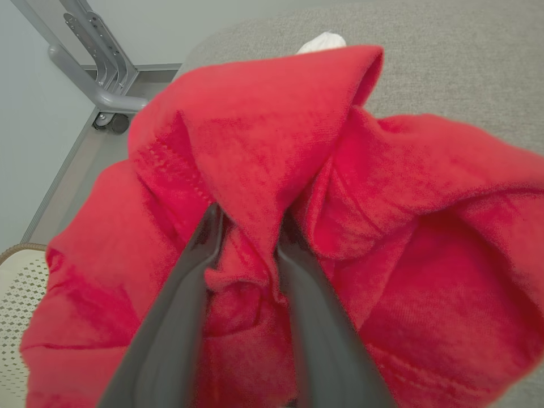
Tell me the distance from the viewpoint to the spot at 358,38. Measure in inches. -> about 9.8 in
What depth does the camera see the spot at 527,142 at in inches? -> about 6.8 in
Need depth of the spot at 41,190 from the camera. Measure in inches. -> about 21.5 in
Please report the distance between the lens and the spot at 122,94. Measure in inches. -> about 27.9 in
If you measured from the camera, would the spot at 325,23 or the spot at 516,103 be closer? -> the spot at 516,103
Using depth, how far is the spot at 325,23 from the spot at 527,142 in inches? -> about 7.9 in
